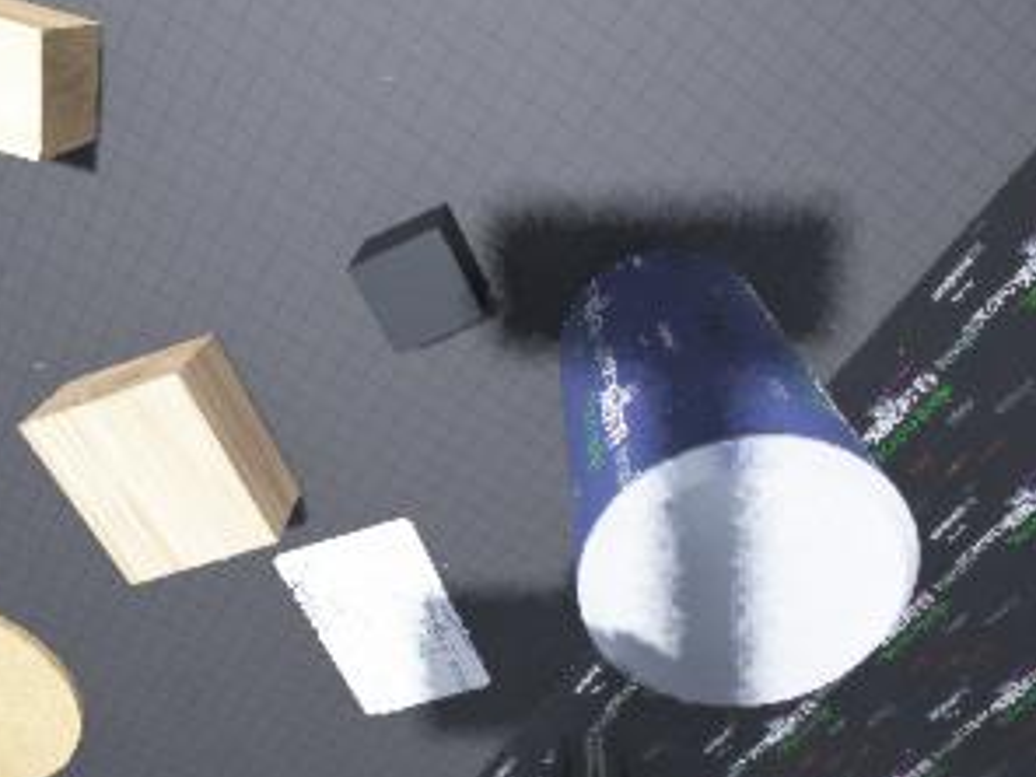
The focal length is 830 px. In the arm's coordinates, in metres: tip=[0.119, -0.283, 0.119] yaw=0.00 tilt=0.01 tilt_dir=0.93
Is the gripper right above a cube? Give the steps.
Cube: at (421, 278)
Where the gripper would land: (556, 330)
Offset right in the image ≈ -0.038 m
Offset up in the image ≈ 0.026 m
Image right, in the arm's axes = (cos(yaw), sin(yaw)) = (cos(0.00), sin(0.00)) = (1.000, 0.000)
Image up, in the arm's axes = (-sin(yaw), cos(yaw)) = (0.000, 1.000)
Move = offset right × image right + offset up × image up = -0.038 × (1.000, 0.000) + 0.026 × (0.000, 1.000) = (-0.038, 0.026) m
New position = tip + move = (0.119, -0.283) + (-0.038, 0.026) = (0.081, -0.257) m
Length of the move = √((-0.038)² + 0.026²) = 0.046 m
Lined up (within 0.02 m)? 0.046 ≥ 0.02, so no
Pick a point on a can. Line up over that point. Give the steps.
Can: at (719, 491)
Where the gripper would land: (556, 330)
Offset right in the image ≈ 0.025 m
Offset up in the image ≈ 0.019 m (as if seen from straight overhead; perspective puts the point's pixel below the landing spot)
Image right, in the arm's axes = (cos(yaw), sin(yaw)) = (cos(0.00), sin(0.00)) = (1.000, 0.000)
Image up, in the arm's axes = (-sin(yaw), cos(yaw)) = (0.000, 1.000)
Move = offset right × image right + offset up × image up = 0.025 × (1.000, 0.000) + 0.019 × (0.000, 1.000) = (0.025, 0.019) m
New position = tip + move = (0.119, -0.283) + (0.025, 0.019) = (0.144, -0.264) m
Length of the move = √(0.025² + 0.019²) = 0.031 m
Lined up before the move (within 0.02 m)? 0.031 ≥ 0.02, so no
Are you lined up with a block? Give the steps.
Block: at (166, 460)
Where the gripper would land: (556, 330)
Offset right in the image ≈ -0.116 m
Offset up in the image ≈ -0.030 m
Image right, in the arm's axes = (cos(yaw), sin(yaw)) = (cos(0.00), sin(0.00)) = (1.000, 0.000)
Image up, in the arm's axes = (-sin(yaw), cos(yaw)) = (0.000, 1.000)
Move = offset right × image right + offset up × image up = -0.116 × (1.000, 0.000) + (-0.030) × (0.000, 1.000) = (-0.116, -0.030) m
New position = tip + move = (0.119, -0.283) + (-0.116, -0.030) = (0.003, -0.313) m
Length of the move = √((-0.116)² + (-0.030)²) = 0.120 m
Lined up (within 0.02 m)? 0.120 ≥ 0.02, so no
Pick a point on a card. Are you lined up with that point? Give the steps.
Card: at (383, 617)
Where the gripper would land: (556, 330)
Offset right in the image ≈ -0.063 m
Offset up in the image ≈ -0.118 m
Image right, in the arm's axes = (cos(yaw), sin(yaw)) = (cos(0.00), sin(0.00)) = (1.000, 0.000)
Image up, in the arm's axes = (-sin(yaw), cos(yaw)) = (0.000, 1.000)
Move = offset right × image right + offset up × image up = -0.063 × (1.000, 0.000) + (-0.118) × (0.000, 1.000) = (-0.063, -0.118) m
New position = tip + move = (0.119, -0.283) + (-0.063, -0.118) = (0.056, -0.401) m
Length of the move = √((-0.063)² + (-0.118)²) = 0.134 m
Lined up (within 0.02 m)? 0.134 ≥ 0.02, so no
